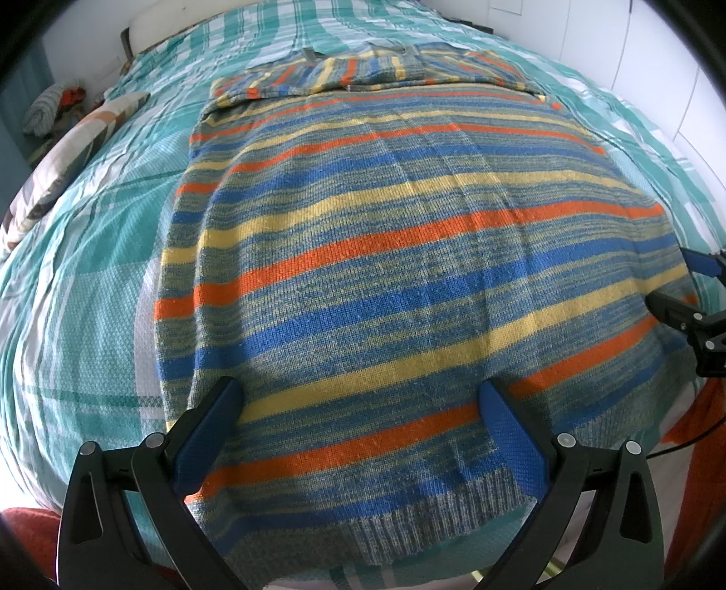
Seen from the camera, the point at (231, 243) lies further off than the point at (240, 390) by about 0.027m.
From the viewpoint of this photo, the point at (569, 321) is 0.102m away.
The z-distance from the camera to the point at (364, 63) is 0.228m.
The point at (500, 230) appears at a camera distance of 0.122m.
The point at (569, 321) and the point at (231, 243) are 0.168m apart.
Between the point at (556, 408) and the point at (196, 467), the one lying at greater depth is the point at (556, 408).
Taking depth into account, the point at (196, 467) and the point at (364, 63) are 0.363m apart.
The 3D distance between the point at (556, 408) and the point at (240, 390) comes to 0.134m.
